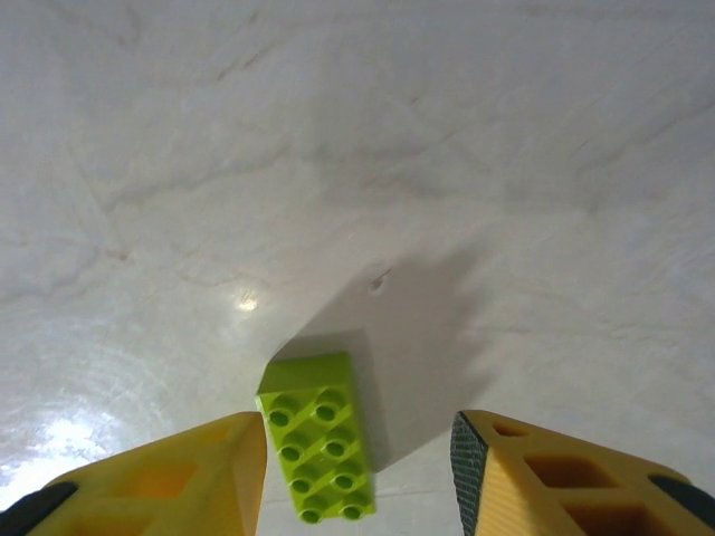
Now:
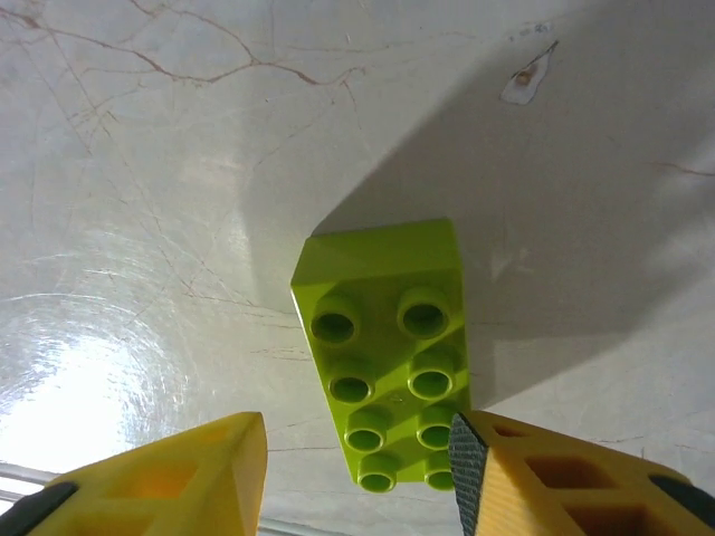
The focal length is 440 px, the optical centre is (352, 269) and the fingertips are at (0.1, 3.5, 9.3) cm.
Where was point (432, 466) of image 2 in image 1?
[346, 503]
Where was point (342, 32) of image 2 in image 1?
[282, 265]
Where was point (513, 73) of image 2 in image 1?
[371, 282]
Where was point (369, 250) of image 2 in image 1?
[301, 371]
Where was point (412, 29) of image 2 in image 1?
[316, 263]
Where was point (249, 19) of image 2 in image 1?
[236, 258]
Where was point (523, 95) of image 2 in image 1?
[378, 291]
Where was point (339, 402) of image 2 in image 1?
[286, 462]
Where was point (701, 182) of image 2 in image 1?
[479, 332]
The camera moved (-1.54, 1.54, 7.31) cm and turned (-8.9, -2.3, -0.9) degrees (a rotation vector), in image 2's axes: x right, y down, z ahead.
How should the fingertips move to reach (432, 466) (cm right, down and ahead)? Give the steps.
Match in image 1: (346, 503)
Lens distortion: small
With the camera's turn undone = (346, 503) rotated by (8.9, 2.3, 0.9) degrees = (361, 421)
Shift in x = 361 − 432 = -71 px
Pixels from centre = 361 − 352 = 9 px
Depth = (focal length × move right − pixels from centre × move ahead) / shift = (440 × (-1.54) − 9 × 7.31) / (-71) = (-677.6 − 65.79) / (-71) = -743.39 / (-71) = 10.5 cm
Right of the camera = (x − centre x) × depth / focal length = (432 − 352) × 10.5 / 440 = 1.9 cm
Down from the camera = (y − centre y) × depth / focal length = (466 − 269) × 10.5 / 440 = 4.7 cm
Offset = (right, down, depth) − fingertips = (1.9, 4.7, 10.5) − (0.1, 3.5, 9.3) = (1.8, 1.2, 1.2) cm
Between the fingers? maybe
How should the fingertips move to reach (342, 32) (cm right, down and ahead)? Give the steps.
Match in image 1: (282, 265)
Lens distortion: small
With the camera's turn undone = (282, 265) rotated by (8.9, 2.3, 0.9) degrees = (300, 195)
Shift in y = 195 − 32 = 163 px
Pixels from centre = 195 − 269 = -74 px
Depth = (focal length × move down − pixels from centre × move ahead) / shift = (440 × 1.54 − (-74) × 7.31) / 163 = (677.6 − (-540.94)) / 163 = 1218.54 / 163 = 7.5 cm
Right of the camera = (x − centre x) × depth / focal length = (342 − 352) × 7.5 / 440 = -0.2 cm
Down from the camera = (y − centre y) × depth / focal length = (32 − 269) × 7.5 / 440 = -4.0 cm
Offset = (right, down, depth) − fingertips = (-0.2, -4.0, 7.5) − (0.1, 3.5, 9.3) = (-0.3, -7.5, -1.8) cm
Between the fingers? no
